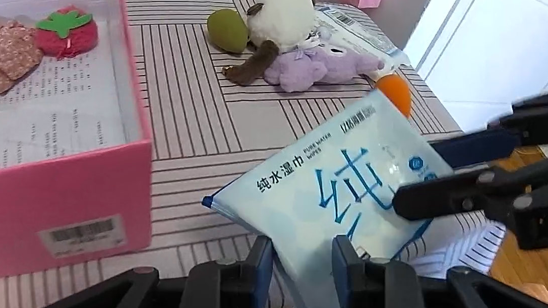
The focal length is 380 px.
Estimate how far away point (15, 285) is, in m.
0.182
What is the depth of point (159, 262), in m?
0.232
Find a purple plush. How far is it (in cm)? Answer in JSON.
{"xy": [296, 70], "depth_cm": 36.3}
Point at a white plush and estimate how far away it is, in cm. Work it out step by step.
Location: (285, 20)
Edge pixels: (248, 28), (314, 11)
Size in pixels = sqrt((314 - 248)^2 + (28 - 11)^2) = 68 px
True size: about 7.4 cm
Depth = focal length * true size / size in pixels = 380 * 7.4 / 68 = 41.4 cm
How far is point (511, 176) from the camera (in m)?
0.132
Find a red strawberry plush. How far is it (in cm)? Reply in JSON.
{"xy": [66, 34], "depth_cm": 29.3}
